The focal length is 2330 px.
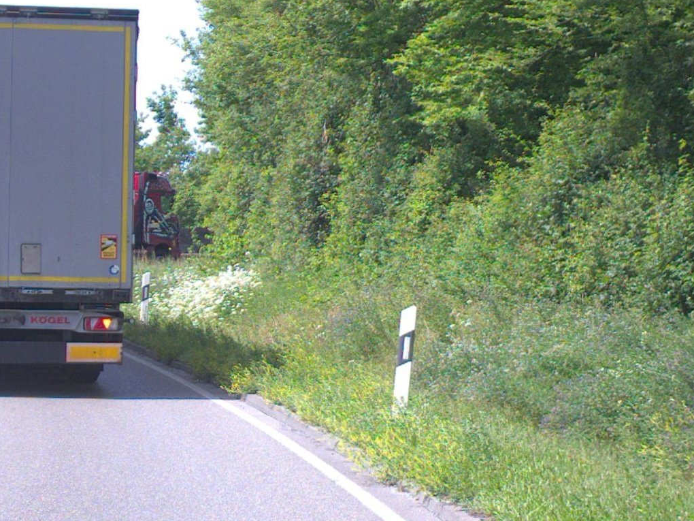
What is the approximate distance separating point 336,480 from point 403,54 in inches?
868

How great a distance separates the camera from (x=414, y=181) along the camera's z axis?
1437 inches

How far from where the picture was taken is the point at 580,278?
26183 mm

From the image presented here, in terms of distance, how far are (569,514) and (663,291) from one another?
399 inches

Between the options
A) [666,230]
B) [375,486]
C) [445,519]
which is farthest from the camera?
[666,230]

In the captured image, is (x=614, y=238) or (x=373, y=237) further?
(x=373, y=237)

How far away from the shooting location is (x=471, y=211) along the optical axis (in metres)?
33.7

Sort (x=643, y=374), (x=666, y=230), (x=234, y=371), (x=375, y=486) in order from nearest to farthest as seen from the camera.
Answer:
(x=375, y=486), (x=643, y=374), (x=666, y=230), (x=234, y=371)

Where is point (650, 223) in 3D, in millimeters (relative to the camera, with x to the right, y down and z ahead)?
(3141, -387, 24341)

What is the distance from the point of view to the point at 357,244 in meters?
40.7

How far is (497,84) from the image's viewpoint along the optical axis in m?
33.6

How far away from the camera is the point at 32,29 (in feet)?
75.4

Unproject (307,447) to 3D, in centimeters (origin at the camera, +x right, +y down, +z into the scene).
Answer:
(-32, 149, 1873)

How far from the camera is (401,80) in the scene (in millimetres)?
39462

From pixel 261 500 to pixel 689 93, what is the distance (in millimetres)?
13294

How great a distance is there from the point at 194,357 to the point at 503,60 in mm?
6843

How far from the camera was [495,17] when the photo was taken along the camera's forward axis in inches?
1357

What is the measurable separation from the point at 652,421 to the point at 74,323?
7693 millimetres

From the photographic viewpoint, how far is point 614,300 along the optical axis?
2461 cm

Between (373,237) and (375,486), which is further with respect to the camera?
(373,237)

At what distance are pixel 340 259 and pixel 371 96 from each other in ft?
10.5

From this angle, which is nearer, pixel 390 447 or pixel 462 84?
pixel 390 447

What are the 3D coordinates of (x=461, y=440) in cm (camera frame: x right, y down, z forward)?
(79, 125, 1621)
